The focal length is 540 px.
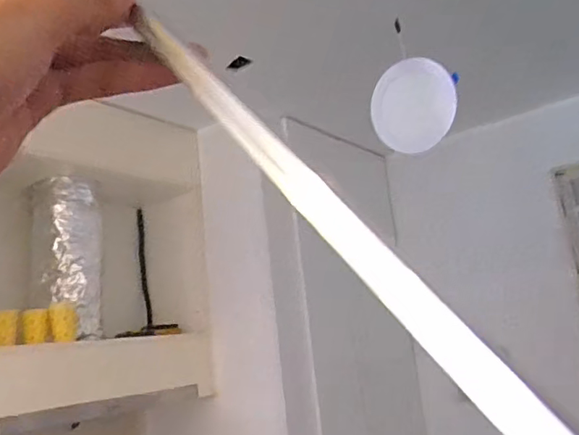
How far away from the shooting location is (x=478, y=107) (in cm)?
218.0

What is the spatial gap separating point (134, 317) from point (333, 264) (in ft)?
2.85

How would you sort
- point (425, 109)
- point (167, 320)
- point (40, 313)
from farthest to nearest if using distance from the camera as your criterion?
point (167, 320)
point (40, 313)
point (425, 109)

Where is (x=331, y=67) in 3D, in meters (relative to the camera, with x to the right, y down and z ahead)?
(0.152, -0.539, 1.946)

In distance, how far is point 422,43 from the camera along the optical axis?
2245 millimetres

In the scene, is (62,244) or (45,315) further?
(62,244)

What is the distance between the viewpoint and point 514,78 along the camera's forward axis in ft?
6.87

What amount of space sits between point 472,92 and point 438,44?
0.787 ft

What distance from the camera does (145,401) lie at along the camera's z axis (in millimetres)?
1753

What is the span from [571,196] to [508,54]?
59.9cm

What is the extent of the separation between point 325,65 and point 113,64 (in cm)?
180.7

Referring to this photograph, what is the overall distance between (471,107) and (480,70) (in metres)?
0.15

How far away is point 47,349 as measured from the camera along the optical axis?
1.38m

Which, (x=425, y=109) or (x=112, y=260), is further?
(x=112, y=260)

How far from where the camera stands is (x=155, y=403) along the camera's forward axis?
1.74 metres

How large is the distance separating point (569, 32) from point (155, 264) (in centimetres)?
171.1

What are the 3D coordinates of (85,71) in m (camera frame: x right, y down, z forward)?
(-0.085, -0.060, 0.225)

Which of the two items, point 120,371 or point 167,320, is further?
point 167,320

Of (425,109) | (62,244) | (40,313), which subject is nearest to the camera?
(425,109)

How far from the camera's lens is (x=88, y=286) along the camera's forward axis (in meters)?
1.61

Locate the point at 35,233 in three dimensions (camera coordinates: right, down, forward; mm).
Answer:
(-780, 48, 1664)

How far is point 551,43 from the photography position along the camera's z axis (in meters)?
1.99

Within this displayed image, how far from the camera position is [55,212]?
163.6 cm
